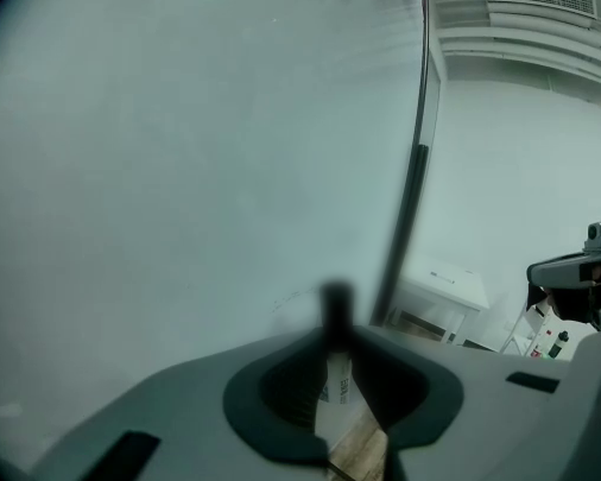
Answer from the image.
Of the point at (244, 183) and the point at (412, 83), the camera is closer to the point at (244, 183).
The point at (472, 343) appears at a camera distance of 1081 mm.
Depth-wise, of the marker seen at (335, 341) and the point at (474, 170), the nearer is the marker seen at (335, 341).
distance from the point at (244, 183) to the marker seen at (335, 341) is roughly 96 mm
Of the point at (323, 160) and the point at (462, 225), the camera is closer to the point at (323, 160).
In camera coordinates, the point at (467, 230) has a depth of 1133 mm.
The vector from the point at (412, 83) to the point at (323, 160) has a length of 202 mm.
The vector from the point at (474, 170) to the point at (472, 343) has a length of 1646 mm.
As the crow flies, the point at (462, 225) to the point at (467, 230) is 68 mm.
